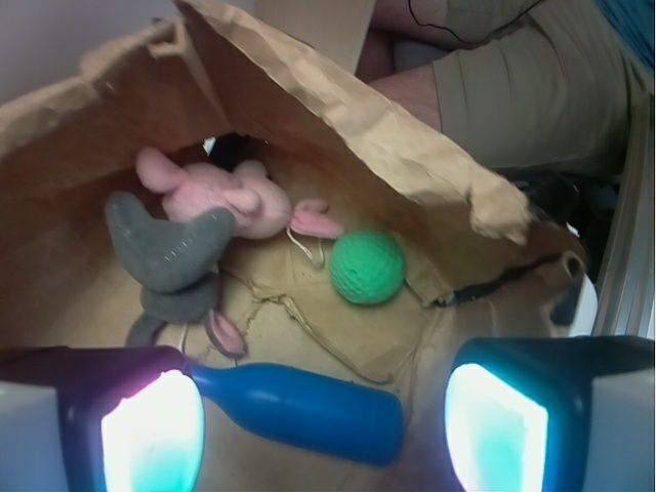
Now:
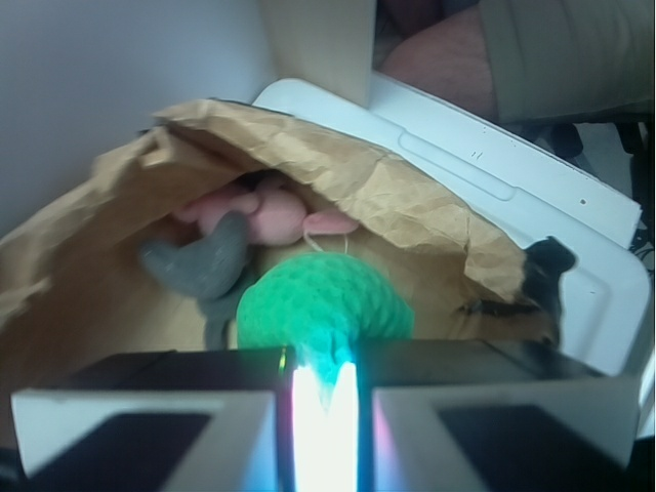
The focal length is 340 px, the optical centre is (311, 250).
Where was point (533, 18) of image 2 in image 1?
[480, 80]
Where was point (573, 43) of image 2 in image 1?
[512, 105]
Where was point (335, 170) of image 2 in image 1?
[349, 107]
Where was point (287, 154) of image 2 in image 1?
[305, 81]
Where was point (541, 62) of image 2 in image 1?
[483, 117]
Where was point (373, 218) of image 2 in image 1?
[378, 162]
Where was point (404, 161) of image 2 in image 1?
[411, 114]
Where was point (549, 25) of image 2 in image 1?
[493, 87]
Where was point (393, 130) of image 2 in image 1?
hidden
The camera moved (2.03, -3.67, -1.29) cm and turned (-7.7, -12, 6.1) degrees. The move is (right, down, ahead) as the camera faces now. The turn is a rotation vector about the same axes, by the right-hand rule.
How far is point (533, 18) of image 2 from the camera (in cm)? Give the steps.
In image 1: (480, 80)
Lens distortion: too large to triangulate
Estimated depth: about 35.1 cm
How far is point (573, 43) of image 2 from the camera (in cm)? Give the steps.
In image 1: (512, 105)
Lens distortion: too large to triangulate
Estimated depth: about 34.0 cm
